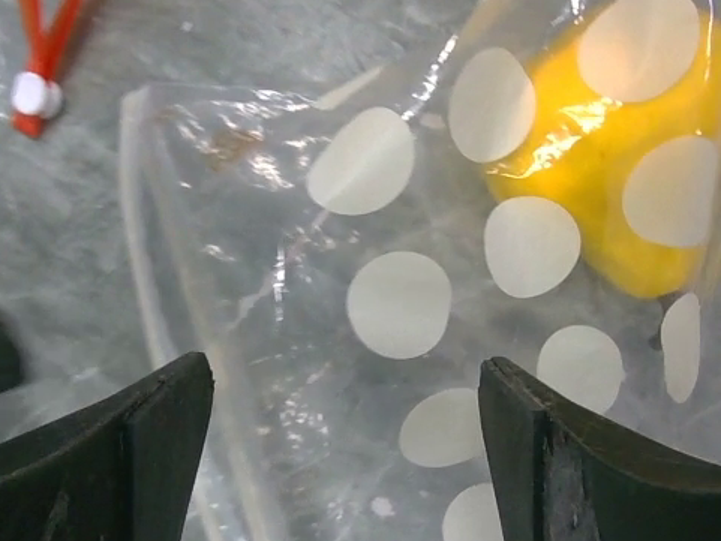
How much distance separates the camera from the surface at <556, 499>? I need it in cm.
The surface at <556, 499> sits about 9.4 centimeters away.
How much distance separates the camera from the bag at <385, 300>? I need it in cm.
The bag at <385, 300> sits about 21.5 centimeters away.
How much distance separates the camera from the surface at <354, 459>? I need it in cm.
The surface at <354, 459> sits about 20.8 centimeters away.
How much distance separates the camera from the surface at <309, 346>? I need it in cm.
The surface at <309, 346> sits about 21.5 centimeters away.
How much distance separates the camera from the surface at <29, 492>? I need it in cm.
The surface at <29, 492> sits about 7.0 centimeters away.
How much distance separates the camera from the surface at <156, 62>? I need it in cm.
The surface at <156, 62> sits about 23.6 centimeters away.
